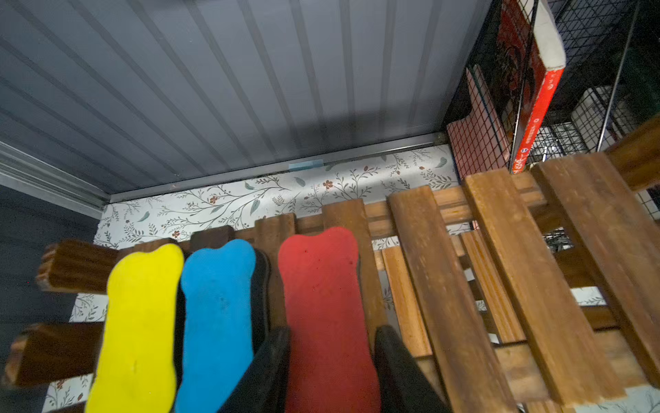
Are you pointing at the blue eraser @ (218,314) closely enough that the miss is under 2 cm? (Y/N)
N

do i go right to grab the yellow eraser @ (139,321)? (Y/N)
N

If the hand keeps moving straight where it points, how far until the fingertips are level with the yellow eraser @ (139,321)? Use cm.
1.0 cm

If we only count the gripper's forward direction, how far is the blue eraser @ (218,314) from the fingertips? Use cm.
0.9 cm

